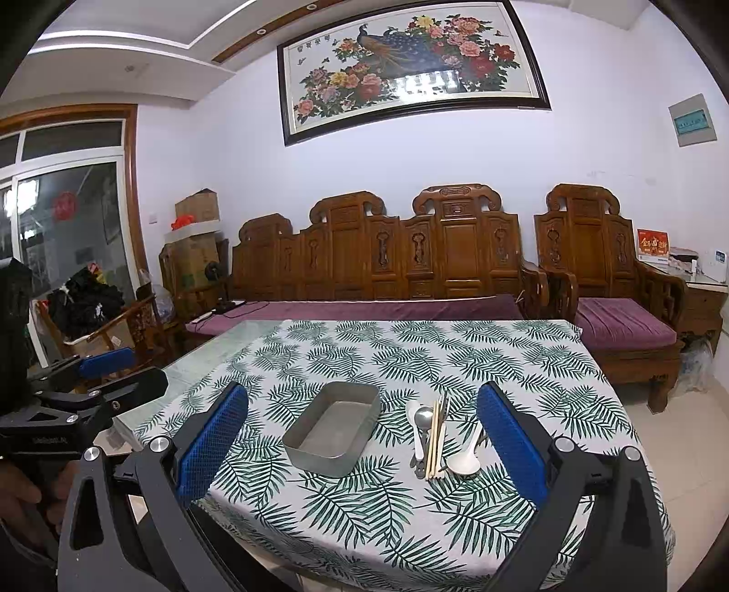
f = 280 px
- Given the spot at pixel column 426, row 322 and the spot at pixel column 492, row 149, return the one farther from the camera.
= spot at pixel column 492, row 149
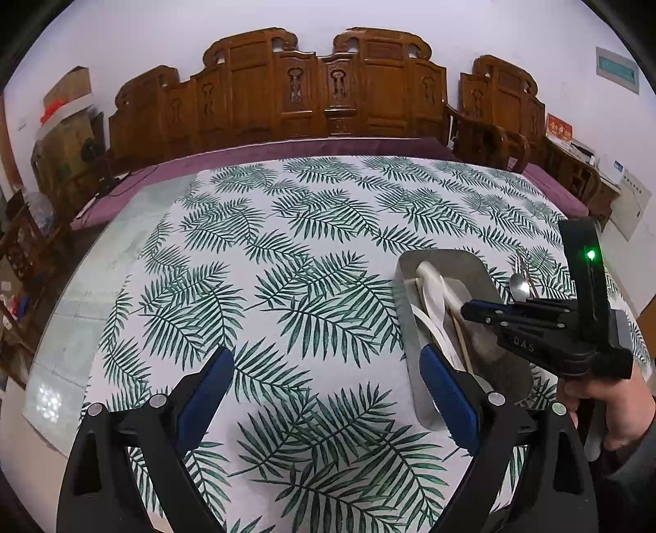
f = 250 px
- Given the spot at pixel column 428, row 100 and the spot at pixel column 326, row 312, return the one farther from the camera.
= spot at pixel column 428, row 100
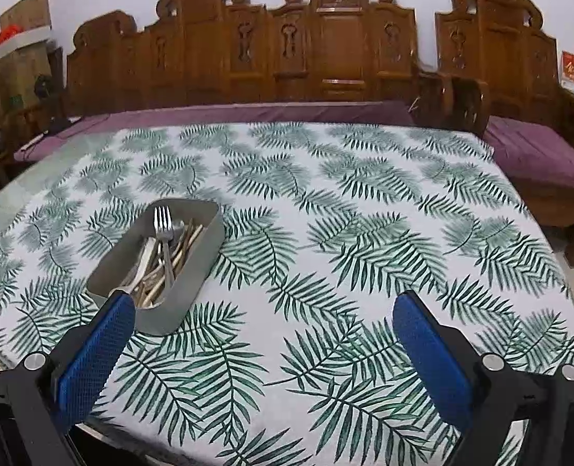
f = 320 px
- Given the spot at pixel column 411, row 261 and the spot at pixel column 182, row 428, return the one farther from the camera.
= spot at pixel column 411, row 261
